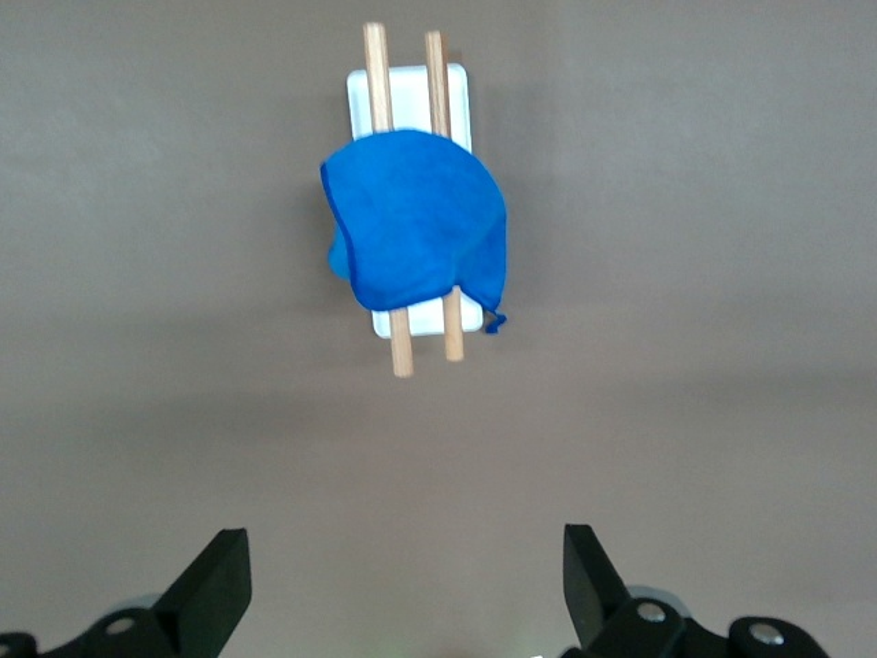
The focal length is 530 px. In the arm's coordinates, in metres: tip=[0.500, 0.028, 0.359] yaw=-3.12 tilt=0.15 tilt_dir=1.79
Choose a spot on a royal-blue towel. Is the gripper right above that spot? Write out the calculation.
Royal-blue towel: pixel (418, 209)
Spot straight below the gripper: (420, 312)
Gap right in the picture ≈ 0.003 m
Gap up in the picture ≈ 0.098 m
Picture right, in the arm's axes = (cos(yaw), sin(yaw)) = (cos(-3.12), sin(-3.12)) = (-1.000, -0.022)
Picture up, in the arm's axes = (-sin(yaw), cos(yaw)) = (0.022, -1.000)
Move = gap right · picture right + gap up · picture up = 0.003 · (-1.000, -0.022) + 0.098 · (0.022, -1.000) = (-0.001, -0.098) m
New position = tip + move = (0.500, 0.028) + (-0.001, -0.098) = (0.499, -0.070) m
Distance to move = √((-0.001)² + (-0.098)²) = 0.098 m
Lined up (within 0.02 m)? 0.098 ≥ 0.02, so no
